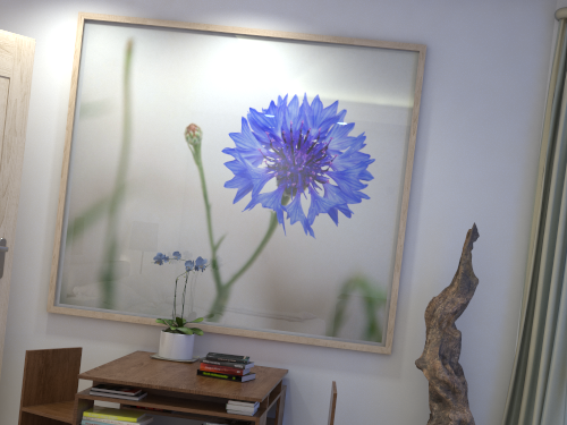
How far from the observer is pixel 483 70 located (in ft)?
15.5

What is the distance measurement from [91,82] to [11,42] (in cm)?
42

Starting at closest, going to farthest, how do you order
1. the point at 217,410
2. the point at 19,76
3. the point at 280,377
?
the point at 217,410 < the point at 280,377 < the point at 19,76

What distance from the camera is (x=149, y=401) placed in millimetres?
3961

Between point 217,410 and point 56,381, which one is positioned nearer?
point 217,410

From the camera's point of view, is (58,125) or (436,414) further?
(58,125)

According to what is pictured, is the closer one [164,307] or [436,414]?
[436,414]

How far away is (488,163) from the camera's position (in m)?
4.69

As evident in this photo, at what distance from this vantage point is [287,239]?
4787 mm

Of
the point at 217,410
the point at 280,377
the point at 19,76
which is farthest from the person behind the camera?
the point at 19,76

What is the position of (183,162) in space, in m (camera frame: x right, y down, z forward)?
(-0.48, -0.24, 4.86)

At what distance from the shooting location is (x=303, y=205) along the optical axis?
4.78m

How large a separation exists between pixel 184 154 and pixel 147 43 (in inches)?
22.2

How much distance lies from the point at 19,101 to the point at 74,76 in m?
0.30

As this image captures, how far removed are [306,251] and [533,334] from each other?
1.12 metres

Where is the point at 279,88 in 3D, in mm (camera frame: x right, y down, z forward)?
(-18, -586, 4812)

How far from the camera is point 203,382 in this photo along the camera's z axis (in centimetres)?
411

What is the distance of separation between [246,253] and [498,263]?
3.91 ft

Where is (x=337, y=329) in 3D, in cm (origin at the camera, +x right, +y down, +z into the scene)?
(26, 56, 475)

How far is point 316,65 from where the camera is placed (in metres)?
4.79

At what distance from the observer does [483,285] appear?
15.4 feet

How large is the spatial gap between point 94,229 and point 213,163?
665 mm

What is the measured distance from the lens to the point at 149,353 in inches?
189
